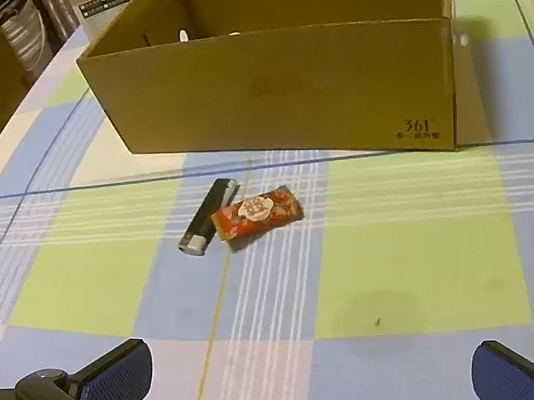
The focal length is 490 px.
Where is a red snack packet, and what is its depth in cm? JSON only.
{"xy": [271, 209], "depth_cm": 39.6}
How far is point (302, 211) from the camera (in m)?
0.41
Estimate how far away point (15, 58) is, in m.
1.32
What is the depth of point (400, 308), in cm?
33.1
